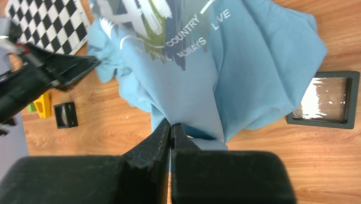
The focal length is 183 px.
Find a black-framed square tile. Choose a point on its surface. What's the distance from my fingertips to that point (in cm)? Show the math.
Where the fingertips would meet: at (171, 123), depth ≈ 14.9 cm
Black-framed square tile: at (328, 100), depth ≈ 23.1 cm
Ahead = object depth - fingertip depth = 23.1 - 14.9 = 8.2 cm
Right of the fingertips ≈ 19.7 cm
Down from the fingertips ≈ -1.9 cm
Distance = √(ahead² + right² + down²) = √(8.2² + 19.7² + (-1.9)²) = 21.4 cm
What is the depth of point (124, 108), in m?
0.414
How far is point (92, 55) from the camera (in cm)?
38.4
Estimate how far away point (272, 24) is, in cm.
23.9
